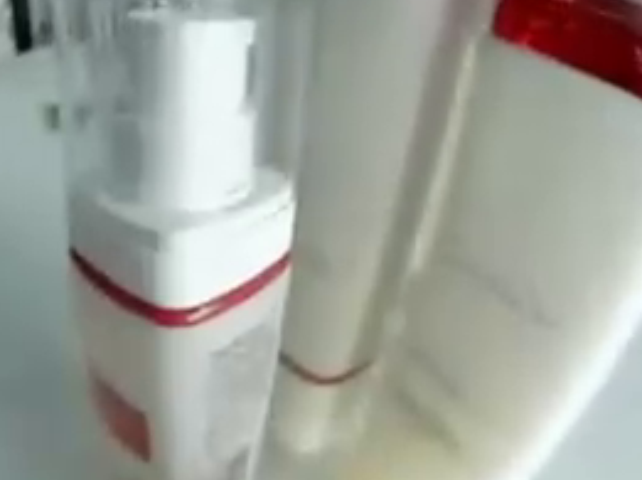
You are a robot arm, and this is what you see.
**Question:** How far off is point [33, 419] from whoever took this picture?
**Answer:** 5.1 inches

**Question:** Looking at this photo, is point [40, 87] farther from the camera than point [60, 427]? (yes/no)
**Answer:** Yes

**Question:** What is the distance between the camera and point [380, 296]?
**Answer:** 4.3 inches

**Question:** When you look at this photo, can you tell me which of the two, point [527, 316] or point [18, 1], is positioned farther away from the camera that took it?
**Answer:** Point [18, 1]

